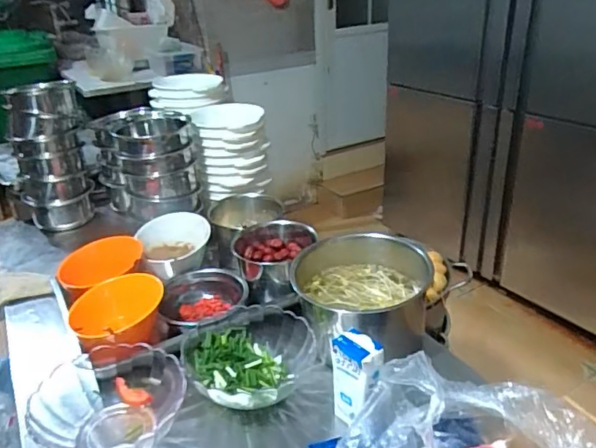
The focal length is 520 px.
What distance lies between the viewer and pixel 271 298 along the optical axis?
926mm

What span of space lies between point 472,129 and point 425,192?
1.120 ft

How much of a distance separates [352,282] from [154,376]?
356mm

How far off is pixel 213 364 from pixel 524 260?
172.1 cm

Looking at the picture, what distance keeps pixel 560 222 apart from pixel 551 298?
0.311 metres

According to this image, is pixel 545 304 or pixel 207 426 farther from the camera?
pixel 545 304

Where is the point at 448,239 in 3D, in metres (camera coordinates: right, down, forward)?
(0.634, 0.066, 2.201)

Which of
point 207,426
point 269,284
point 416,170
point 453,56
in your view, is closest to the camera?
point 207,426

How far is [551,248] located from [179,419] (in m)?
1.802

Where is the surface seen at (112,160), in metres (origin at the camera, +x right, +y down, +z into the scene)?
(-0.500, -0.170, 1.395)

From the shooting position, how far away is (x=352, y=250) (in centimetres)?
92.9

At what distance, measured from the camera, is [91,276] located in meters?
0.921

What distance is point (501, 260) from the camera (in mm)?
2166

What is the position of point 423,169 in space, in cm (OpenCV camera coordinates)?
(48.3, -20.9, 200.7)

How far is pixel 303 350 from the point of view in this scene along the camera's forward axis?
80.7cm

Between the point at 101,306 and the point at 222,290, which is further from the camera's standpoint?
the point at 222,290

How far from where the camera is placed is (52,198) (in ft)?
4.355

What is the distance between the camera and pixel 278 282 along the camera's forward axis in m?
0.955

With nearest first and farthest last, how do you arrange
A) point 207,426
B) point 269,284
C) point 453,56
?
point 207,426 < point 269,284 < point 453,56

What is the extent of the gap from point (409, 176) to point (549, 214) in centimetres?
57.2

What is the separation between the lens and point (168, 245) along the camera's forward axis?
112.3 centimetres

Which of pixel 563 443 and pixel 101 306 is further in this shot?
pixel 101 306

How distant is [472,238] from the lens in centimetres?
215.3
